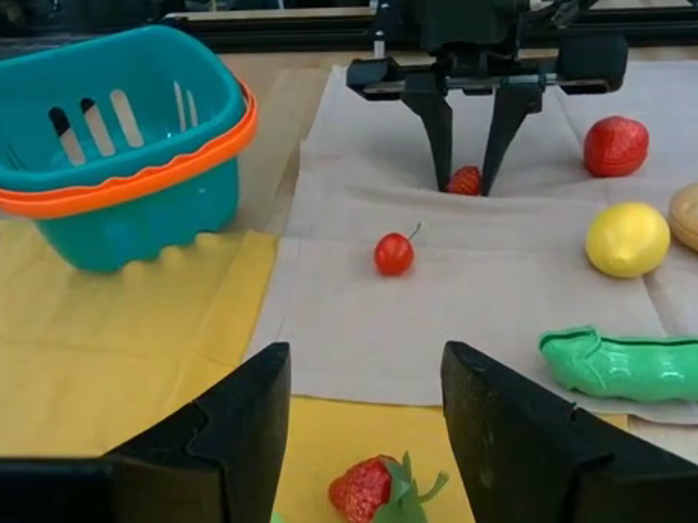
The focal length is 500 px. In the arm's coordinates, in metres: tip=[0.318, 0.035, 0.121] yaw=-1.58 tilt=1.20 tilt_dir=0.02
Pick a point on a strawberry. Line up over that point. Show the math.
Strawberry: pixel (372, 494)
Where the gripper would land: below the picture
Error right in the picture ≈ 0.002 m
Error up in the picture ≈ 0.018 m
Picture right, in the arm's axes = (cos(yaw), sin(yaw)) = (cos(-1.58), sin(-1.58)) = (-0.009, -1.000)
Picture up, in the arm's axes = (-sin(yaw), cos(yaw)) = (1.000, -0.009)
Move = error right × picture right + error up × picture up = 0.002 × (-0.009, -1.000) + 0.018 × (1.000, -0.009) = (0.018, -0.002) m
Target = tip + move = (0.318, 0.035) + (0.018, -0.002) = (0.336, 0.033) m
Length of the move = √(0.018² + (-0.002)²) = 0.018 m
Already lined up (within 0.02 m)? 0.018 < 0.02, so yes
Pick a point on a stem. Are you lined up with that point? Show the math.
Stem: pixel (444, 478)
Where the gripper would land: below the picture
Error right in the picture ≈ 0.034 m
Error up in the picture ≈ 0.035 m
Picture right, in the arm's axes = (cos(yaw), sin(yaw)) = (cos(-1.58), sin(-1.58)) = (-0.009, -1.000)
Picture up, in the arm's axes = (-sin(yaw), cos(yaw)) = (1.000, -0.009)
Move = error right × picture right + error up × picture up = 0.034 × (-0.009, -1.000) + 0.035 × (1.000, -0.009) = (0.035, -0.034) m
Target = tip + move = (0.318, 0.035) + (0.035, -0.034) = (0.353, 0.001) m
Length of the move = √(0.035² + (-0.034)²) = 0.049 m
Lined up (within 0.02 m)? 0.049 ≥ 0.02, so no
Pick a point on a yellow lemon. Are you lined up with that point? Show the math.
Yellow lemon: pixel (627, 243)
Where the gripper would land: below the picture
Error right in the picture ≈ 0.154 m
Error up in the picture ≈ 0.151 m
Picture right, in the arm's axes = (cos(yaw), sin(yaw)) = (cos(-1.58), sin(-1.58)) = (-0.009, -1.000)
Picture up, in the arm's axes = (-sin(yaw), cos(yaw)) = (1.000, -0.009)
Move = error right × picture right + error up × picture up = 0.154 × (-0.009, -1.000) + 0.151 × (1.000, -0.009) = (0.150, -0.155) m
Target = tip + move = (0.318, 0.035) + (0.150, -0.155) = (0.468, -0.120) m
Length of the move = √(0.150² + (-0.155)²) = 0.216 m
Lined up (within 0.02 m)? 0.216 ≥ 0.02, so no
